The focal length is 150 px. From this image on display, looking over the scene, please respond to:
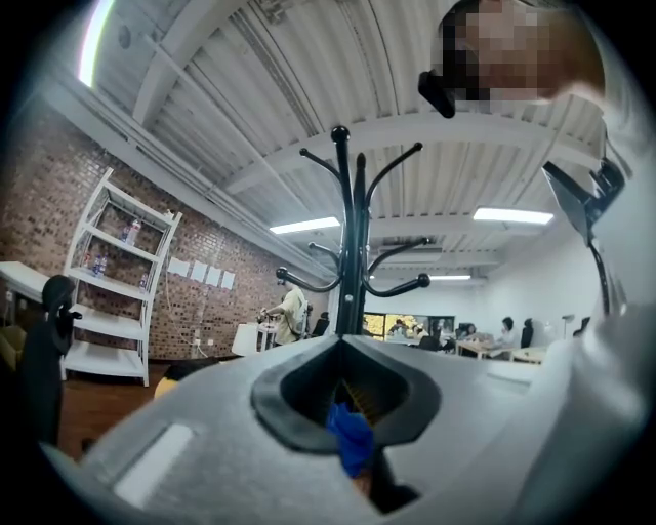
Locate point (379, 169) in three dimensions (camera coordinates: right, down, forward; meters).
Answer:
(0.543, -1.069, 1.619)

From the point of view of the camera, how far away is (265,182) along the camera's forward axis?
2.00 metres

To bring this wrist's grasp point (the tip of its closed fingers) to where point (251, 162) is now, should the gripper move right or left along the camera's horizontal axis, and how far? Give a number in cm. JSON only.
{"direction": "left", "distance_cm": 107.2}

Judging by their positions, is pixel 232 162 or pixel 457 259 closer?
pixel 232 162

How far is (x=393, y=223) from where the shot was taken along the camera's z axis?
2460 mm

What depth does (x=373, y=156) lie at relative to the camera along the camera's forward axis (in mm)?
1466

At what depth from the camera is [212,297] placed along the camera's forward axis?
203.8 cm

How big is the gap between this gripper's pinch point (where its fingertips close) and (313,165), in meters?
2.01

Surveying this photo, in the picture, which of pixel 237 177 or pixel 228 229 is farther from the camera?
pixel 228 229

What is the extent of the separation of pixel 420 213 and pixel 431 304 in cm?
290.4

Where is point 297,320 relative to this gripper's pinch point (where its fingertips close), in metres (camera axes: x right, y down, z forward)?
(-0.421, 0.641, 1.596)

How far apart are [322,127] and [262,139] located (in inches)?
27.38

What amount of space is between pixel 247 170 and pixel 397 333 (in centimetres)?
439.7

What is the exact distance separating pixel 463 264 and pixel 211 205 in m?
5.33

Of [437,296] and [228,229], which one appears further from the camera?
[437,296]

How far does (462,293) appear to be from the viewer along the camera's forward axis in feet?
11.80

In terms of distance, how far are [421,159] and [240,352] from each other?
2.30 meters

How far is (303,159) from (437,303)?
15.136 ft

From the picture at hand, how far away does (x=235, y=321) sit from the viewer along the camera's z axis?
2.38 meters

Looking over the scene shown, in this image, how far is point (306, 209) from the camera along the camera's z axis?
2.13 meters

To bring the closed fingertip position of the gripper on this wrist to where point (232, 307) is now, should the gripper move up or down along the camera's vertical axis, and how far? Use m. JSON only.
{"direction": "down", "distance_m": 0.754}

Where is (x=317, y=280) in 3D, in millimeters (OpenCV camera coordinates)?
(-528, 647, 5031)

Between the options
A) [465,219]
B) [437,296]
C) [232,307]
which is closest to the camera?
[465,219]

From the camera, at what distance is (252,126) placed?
1211mm

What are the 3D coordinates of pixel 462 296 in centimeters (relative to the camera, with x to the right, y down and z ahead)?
(367.0, 102.5, 358.0)

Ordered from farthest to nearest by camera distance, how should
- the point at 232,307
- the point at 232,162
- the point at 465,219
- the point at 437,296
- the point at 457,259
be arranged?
the point at 437,296, the point at 457,259, the point at 232,307, the point at 465,219, the point at 232,162

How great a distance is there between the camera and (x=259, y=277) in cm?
297.6
